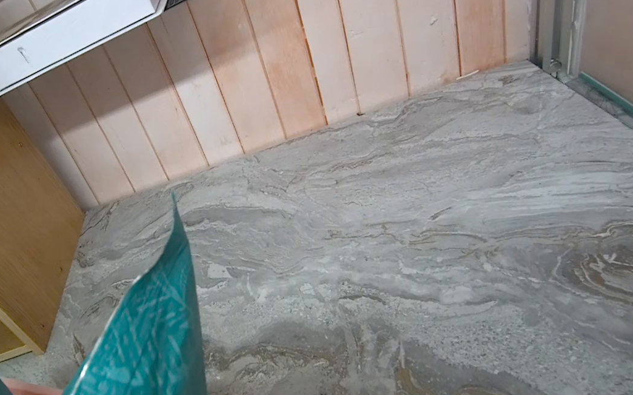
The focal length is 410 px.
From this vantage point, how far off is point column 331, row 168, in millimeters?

559 millimeters

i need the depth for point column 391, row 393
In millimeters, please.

338 millimeters

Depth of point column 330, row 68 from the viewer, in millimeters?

608 millimeters

